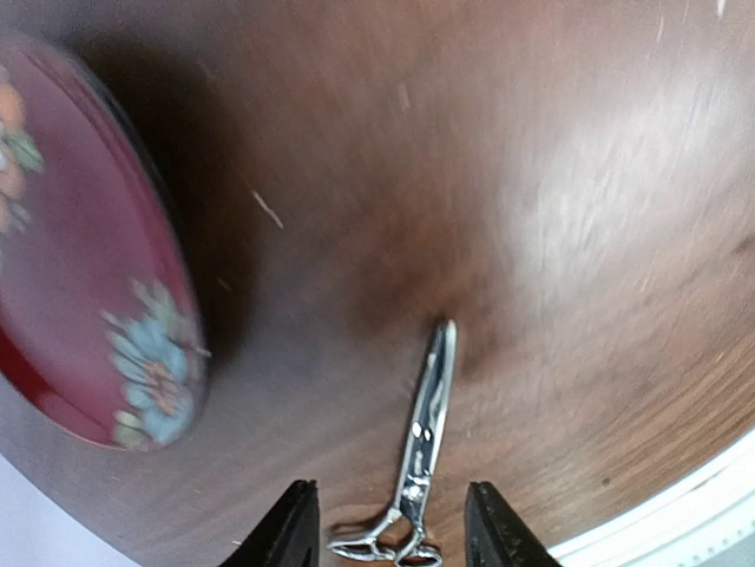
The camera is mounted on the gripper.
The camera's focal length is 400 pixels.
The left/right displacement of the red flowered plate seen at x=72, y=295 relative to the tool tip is 0.11 m to the left.
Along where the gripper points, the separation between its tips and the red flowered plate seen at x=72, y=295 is 0.04 m.
